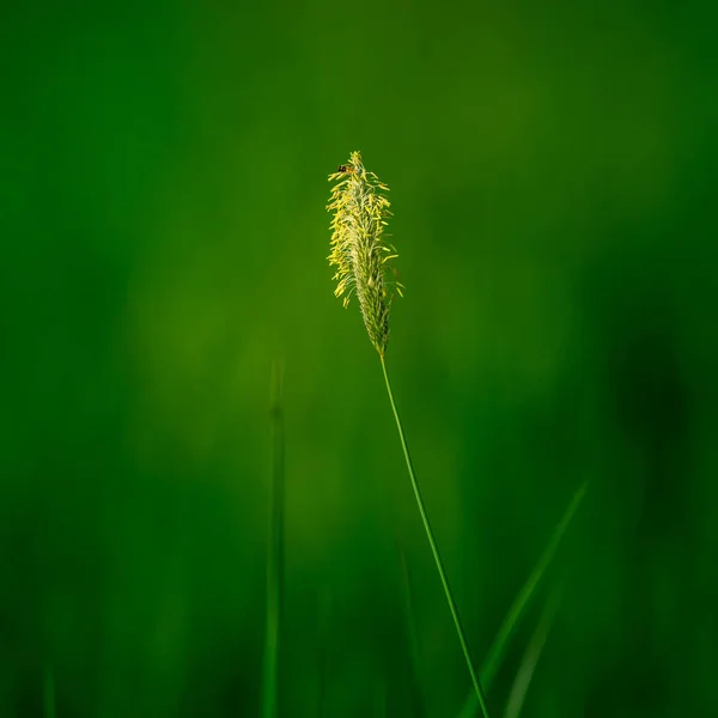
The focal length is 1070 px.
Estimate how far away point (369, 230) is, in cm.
30.1
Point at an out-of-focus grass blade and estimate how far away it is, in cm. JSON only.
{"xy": [531, 657], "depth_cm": 31.7}
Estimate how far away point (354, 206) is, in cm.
30.5
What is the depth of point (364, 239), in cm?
30.0
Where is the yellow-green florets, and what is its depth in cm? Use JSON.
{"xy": [363, 245], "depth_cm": 30.0}
